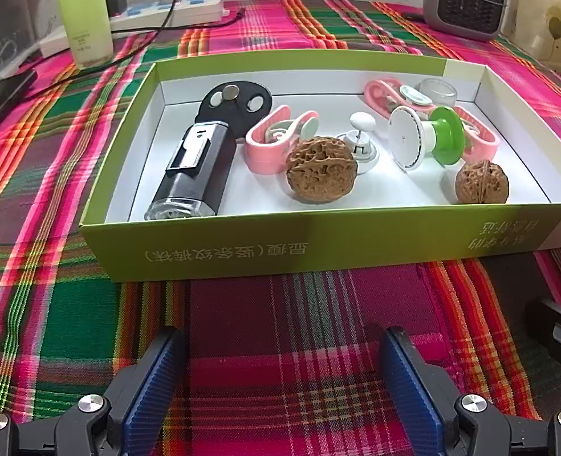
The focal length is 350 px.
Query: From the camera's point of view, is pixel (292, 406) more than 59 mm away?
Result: yep
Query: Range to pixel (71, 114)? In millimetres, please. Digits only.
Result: 234
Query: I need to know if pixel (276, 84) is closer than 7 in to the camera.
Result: nope
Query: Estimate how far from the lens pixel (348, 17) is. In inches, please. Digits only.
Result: 15.2
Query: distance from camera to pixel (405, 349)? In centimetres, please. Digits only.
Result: 9.7
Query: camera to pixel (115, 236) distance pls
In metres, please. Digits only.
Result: 0.116
